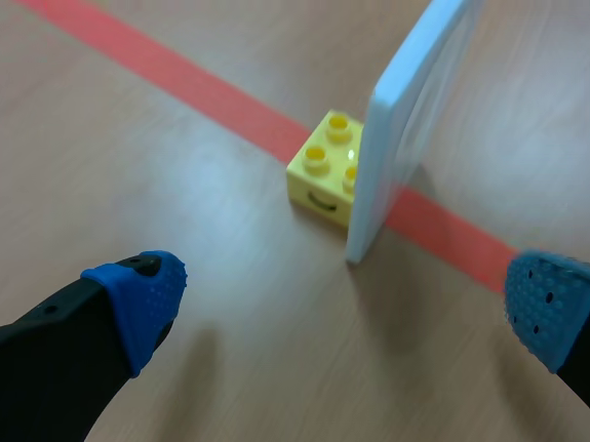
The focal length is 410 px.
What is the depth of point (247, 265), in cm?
14.3
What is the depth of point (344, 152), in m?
0.139
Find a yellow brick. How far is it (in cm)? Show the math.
Location: (322, 171)
Endpoints: (315, 211), (333, 111)
Size in the image = sqrt((333 - 315)**2 + (211 - 111)**2) = 102 px
Physical size ~ 3.6 cm
Distance from the camera = focal length * physical size / size in the image = 410 * 3.6 / 102 = 14.5 cm
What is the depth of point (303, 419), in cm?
12.6
